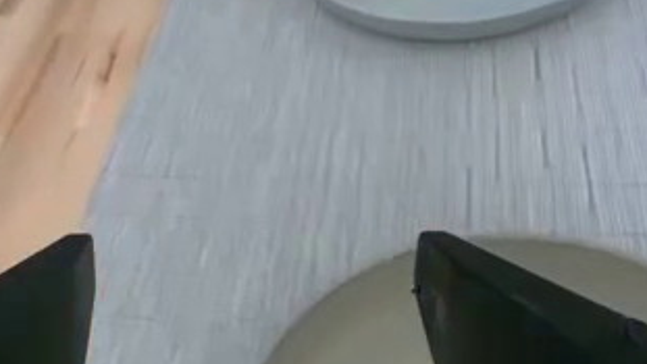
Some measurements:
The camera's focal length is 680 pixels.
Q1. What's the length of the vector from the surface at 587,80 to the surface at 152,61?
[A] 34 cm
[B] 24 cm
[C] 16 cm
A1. B

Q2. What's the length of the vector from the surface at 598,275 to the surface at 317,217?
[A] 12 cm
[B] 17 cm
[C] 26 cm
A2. A

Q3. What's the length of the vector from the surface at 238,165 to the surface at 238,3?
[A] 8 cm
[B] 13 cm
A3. B

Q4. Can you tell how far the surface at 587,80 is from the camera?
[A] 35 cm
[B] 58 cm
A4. A

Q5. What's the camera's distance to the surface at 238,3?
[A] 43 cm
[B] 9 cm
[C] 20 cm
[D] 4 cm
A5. A

